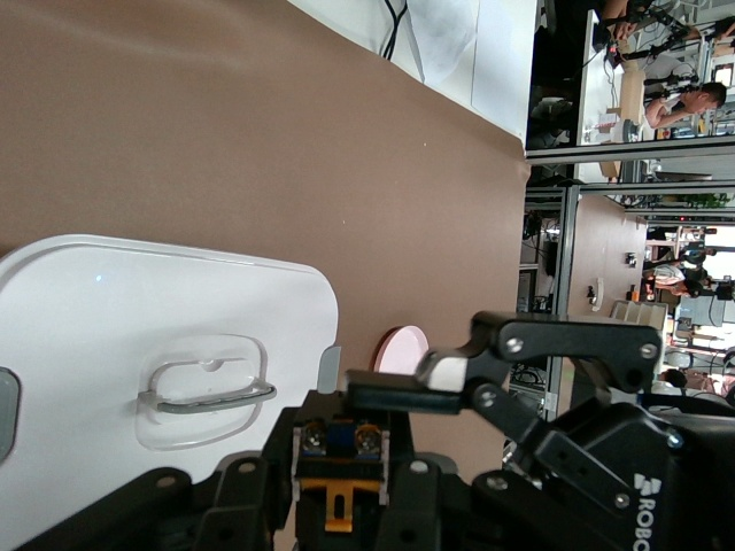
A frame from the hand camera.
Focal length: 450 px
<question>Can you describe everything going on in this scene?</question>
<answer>A black robot gripper reaches over a brown tabletop, where a white container with a handle on its lid sits near a round pink object. Papers and dark cables lie on a white surface just past the brown covering. On the right, which looks sideways, metal frames stand in front of a busy room with people and other work tables.</answer>
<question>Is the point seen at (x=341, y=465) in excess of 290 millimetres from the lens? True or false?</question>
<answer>False.</answer>
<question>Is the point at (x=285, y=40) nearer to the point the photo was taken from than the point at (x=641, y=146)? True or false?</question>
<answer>True.</answer>
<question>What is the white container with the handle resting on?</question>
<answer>The brown tabletop</answer>
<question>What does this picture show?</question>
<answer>A black robot gripper is over a brown work surface beside a white lidded container and a round pink object, with a busy workspace in the background.</answer>
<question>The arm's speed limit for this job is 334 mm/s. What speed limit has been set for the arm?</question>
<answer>334 mm/s</answer>
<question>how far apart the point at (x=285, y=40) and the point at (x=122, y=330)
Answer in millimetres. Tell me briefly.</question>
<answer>Somewhere around 455 millimetres.</answer>
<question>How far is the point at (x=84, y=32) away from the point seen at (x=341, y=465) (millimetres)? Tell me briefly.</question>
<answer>479 millimetres or so.</answer>
